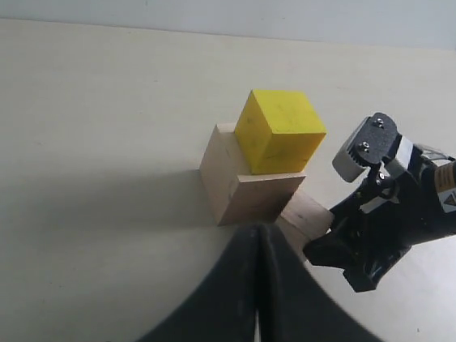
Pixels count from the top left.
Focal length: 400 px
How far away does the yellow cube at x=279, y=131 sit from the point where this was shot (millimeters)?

The camera is 352 millimeters from the yellow cube at x=279, y=131.

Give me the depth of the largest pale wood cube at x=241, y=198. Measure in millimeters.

About 400 millimeters from the camera.

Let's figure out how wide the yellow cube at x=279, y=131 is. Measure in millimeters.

93 millimeters

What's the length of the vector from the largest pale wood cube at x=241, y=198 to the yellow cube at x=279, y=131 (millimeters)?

That's roughly 88 millimeters.

